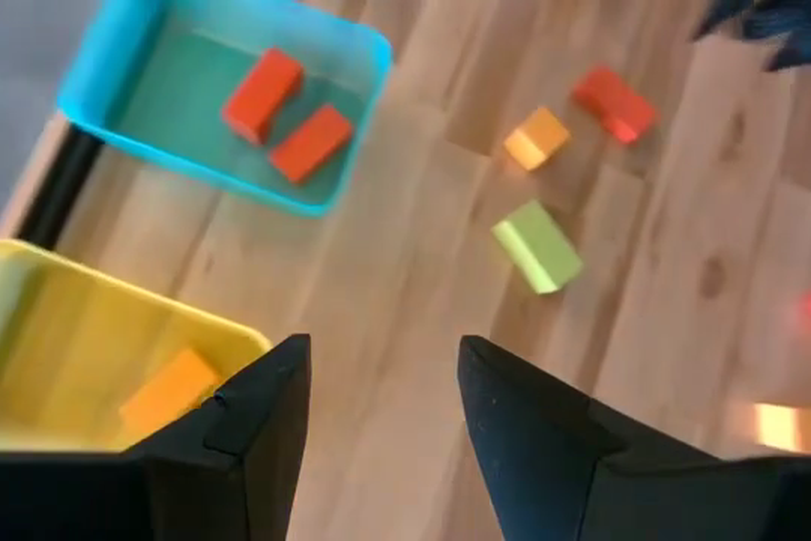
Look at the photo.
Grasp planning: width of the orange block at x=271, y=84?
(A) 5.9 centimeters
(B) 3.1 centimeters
B
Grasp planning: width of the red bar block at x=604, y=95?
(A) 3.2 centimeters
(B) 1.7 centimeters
A
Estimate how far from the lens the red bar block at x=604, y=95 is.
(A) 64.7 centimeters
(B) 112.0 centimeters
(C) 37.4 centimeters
C
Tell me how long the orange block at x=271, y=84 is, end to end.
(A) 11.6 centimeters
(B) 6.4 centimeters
B
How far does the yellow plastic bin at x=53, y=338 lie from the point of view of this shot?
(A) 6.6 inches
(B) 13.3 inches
B
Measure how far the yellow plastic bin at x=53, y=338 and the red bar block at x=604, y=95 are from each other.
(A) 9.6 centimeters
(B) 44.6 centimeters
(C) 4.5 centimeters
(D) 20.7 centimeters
B
